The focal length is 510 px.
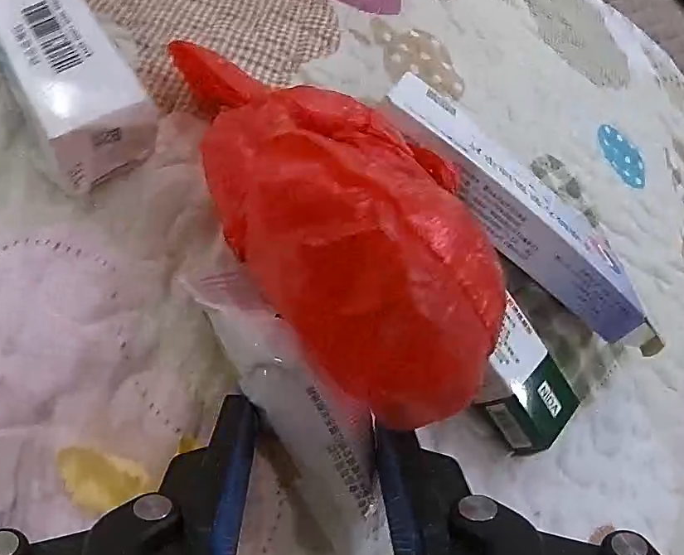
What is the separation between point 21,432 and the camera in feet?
0.333

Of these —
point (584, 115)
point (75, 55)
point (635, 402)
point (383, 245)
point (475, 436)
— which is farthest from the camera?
point (584, 115)

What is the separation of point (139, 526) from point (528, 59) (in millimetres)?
272

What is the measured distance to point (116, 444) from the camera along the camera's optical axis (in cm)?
11.0

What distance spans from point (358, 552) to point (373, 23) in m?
0.202

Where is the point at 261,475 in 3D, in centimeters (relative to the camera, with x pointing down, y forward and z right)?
(5.0, 12.1, -2.0)

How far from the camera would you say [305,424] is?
0.113m

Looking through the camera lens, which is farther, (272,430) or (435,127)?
(435,127)

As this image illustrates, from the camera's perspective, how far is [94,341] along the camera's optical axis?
0.384 feet

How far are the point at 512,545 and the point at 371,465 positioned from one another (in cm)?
5.0

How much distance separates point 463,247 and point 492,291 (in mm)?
10

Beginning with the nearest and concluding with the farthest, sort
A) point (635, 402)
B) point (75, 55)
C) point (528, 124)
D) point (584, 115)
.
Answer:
point (75, 55), point (635, 402), point (528, 124), point (584, 115)

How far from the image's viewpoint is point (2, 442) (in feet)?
0.324

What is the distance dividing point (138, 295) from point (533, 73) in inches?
8.82

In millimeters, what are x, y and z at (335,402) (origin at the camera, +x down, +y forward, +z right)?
(28, 114, -1)

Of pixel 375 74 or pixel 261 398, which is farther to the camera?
pixel 375 74

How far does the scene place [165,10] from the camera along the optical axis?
16.5cm

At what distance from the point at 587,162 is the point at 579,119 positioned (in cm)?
3.1

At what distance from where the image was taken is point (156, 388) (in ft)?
0.391

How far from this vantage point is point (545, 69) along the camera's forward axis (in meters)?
0.250

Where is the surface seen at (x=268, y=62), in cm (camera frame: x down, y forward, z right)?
(-7.8, 17.2, -2.6)

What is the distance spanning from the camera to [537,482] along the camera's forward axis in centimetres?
15.2

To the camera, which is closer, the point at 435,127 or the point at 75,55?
the point at 75,55
